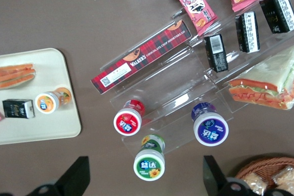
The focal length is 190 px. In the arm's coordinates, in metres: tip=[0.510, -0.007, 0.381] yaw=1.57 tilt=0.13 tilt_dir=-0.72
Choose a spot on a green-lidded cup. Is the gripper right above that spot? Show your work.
Green-lidded cup: at (149, 163)
Going straight down, the gripper lands at: (168, 79)
Offset right in the image ~ -0.025 m
Offset up in the image ~ -0.111 m
Image right, in the arm's axes = (cos(yaw), sin(yaw)) = (cos(1.57), sin(1.57)) = (0.001, 1.000)
Image up, in the arm's axes = (-sin(yaw), cos(yaw)) = (-1.000, 0.001)
Move = offset right * image right + offset up * image up = -0.025 * (0.001, 1.000) + (-0.111) * (-1.000, 0.001) = (0.111, -0.025) m
Goal = tip + move = (0.510, -0.007) + (0.111, -0.025) = (0.621, -0.032) m
Length of the move = sqrt(0.111**2 + (-0.025)**2) = 0.114 m
Lined up (within 0.02 m)? 0.114 >= 0.02, so no
